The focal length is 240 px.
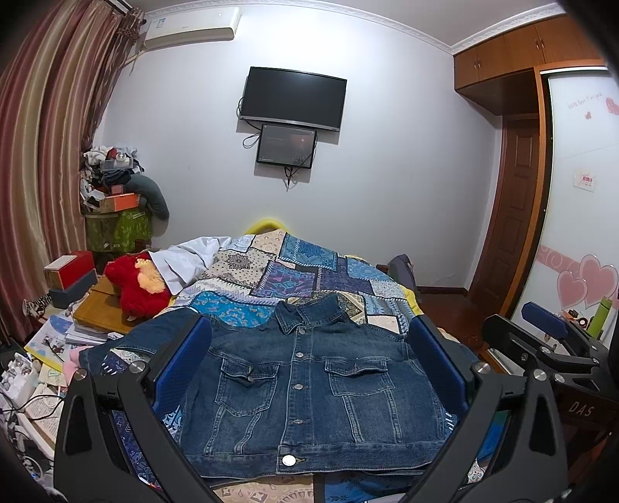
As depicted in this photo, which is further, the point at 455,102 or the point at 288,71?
the point at 455,102

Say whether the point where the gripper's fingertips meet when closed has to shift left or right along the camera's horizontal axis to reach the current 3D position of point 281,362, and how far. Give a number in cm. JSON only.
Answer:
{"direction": "left", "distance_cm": 6.2}

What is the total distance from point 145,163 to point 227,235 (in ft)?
3.147

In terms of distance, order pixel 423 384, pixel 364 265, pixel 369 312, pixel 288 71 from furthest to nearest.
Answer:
pixel 288 71
pixel 364 265
pixel 369 312
pixel 423 384

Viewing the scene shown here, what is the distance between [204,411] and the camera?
12.61 inches

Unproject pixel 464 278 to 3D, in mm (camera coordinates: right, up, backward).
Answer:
(1717, -331, -2239)

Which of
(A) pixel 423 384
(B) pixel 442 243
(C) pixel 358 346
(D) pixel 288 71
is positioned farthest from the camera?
(B) pixel 442 243

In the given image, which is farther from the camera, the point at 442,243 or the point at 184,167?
the point at 442,243

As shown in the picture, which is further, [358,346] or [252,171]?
[252,171]

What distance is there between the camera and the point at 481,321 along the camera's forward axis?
5.707 ft

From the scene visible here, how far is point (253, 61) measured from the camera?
138.9 centimetres

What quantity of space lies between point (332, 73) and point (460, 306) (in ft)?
7.969

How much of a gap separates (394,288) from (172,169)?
1.765m

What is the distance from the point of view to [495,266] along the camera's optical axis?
71.61 inches

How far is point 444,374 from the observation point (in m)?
0.074

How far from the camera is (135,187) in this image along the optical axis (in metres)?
1.308

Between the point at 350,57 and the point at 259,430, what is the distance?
7.253 ft

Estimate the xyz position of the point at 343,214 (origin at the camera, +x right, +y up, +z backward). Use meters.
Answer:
(0.265, 0.275, -1.871)

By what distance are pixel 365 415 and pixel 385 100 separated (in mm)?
2034

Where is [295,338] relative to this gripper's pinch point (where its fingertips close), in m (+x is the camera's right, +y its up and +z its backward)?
(-0.036, -0.194, -0.446)

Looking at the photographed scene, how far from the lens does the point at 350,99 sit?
5.167 feet

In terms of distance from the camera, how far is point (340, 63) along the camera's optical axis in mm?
1462

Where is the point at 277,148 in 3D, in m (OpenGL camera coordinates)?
(-0.231, 0.717, -1.581)

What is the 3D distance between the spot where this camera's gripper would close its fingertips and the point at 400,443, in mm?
273

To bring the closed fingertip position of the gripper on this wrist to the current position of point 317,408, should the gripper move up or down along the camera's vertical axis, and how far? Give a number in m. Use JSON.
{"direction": "down", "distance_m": 0.229}

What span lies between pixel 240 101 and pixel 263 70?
0.300 m

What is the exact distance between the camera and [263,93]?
4.736ft
